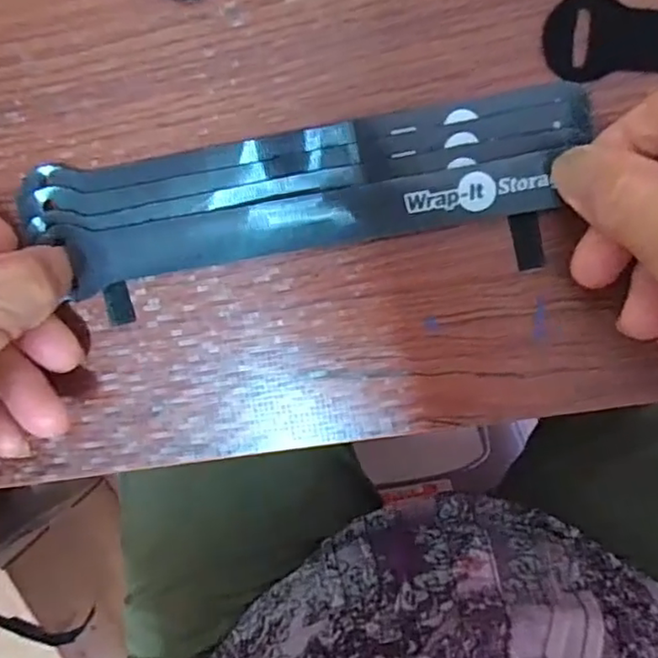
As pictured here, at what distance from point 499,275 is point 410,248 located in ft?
0.110

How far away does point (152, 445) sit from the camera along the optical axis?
0.240 m

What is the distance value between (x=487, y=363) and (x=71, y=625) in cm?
56.5

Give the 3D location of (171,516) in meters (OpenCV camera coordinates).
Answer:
(-0.087, 0.103, 0.345)

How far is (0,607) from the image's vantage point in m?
0.577

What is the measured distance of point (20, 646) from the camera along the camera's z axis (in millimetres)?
591

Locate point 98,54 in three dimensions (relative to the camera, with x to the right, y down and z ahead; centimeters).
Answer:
(-8.3, -9.9, 22.6)

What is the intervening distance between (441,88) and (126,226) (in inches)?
4.76

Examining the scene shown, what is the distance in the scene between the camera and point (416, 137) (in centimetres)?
21.5

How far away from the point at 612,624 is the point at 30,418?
0.835 feet

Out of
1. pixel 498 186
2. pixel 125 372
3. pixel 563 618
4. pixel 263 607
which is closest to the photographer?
pixel 498 186

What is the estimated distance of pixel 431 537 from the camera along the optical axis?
1.066 feet

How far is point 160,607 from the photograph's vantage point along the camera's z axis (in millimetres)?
344

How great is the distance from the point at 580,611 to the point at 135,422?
0.204m

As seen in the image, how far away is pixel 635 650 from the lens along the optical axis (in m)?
0.269

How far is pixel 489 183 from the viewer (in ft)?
0.696

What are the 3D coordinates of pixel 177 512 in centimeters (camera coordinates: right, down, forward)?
(-8.3, 10.1, 34.6)

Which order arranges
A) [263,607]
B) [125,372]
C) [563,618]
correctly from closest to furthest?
[125,372] → [563,618] → [263,607]

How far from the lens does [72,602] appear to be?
0.627 metres

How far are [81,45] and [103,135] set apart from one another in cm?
3.3

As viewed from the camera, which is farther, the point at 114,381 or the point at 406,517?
the point at 406,517

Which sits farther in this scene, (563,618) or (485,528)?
(485,528)

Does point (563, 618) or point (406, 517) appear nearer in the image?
point (563, 618)
